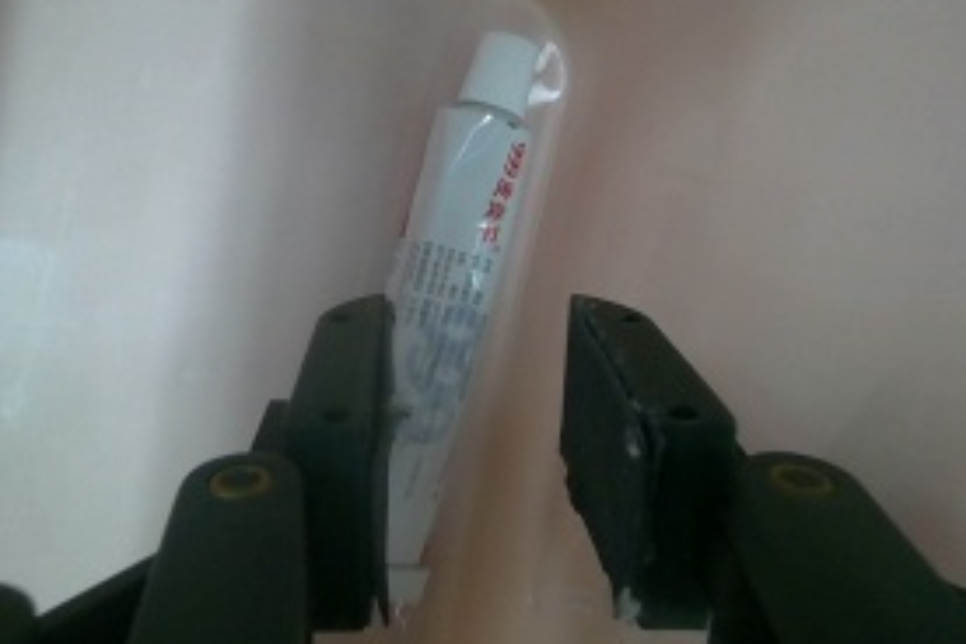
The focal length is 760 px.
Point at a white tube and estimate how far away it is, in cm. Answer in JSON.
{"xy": [474, 166], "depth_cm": 16.8}
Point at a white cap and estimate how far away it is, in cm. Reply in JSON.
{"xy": [502, 75], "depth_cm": 17.2}
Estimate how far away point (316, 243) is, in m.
0.173
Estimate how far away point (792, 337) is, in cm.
10.8
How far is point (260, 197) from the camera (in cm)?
16.8
